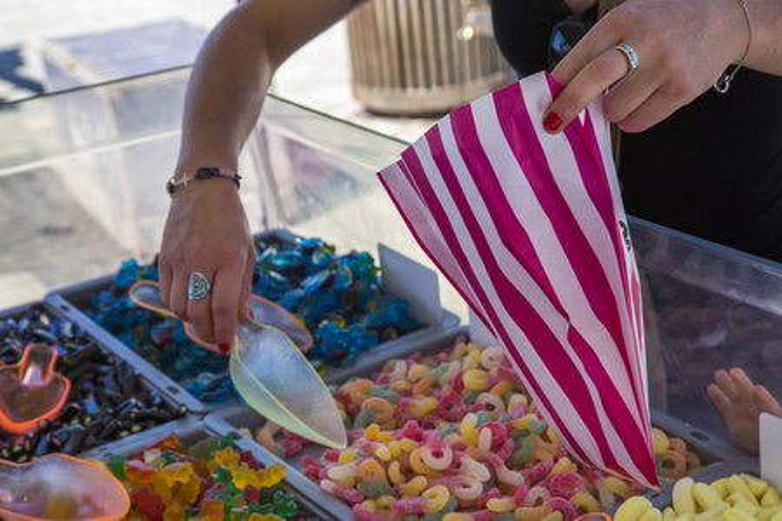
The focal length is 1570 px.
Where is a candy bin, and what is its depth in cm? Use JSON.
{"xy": [280, 280], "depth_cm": 160.3}
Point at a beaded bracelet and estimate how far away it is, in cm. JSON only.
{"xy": [200, 176], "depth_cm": 123.2}
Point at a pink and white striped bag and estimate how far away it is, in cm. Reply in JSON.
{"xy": [539, 261], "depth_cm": 103.9}
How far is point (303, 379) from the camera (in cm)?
128.3
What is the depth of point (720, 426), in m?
1.23
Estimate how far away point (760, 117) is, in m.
1.24
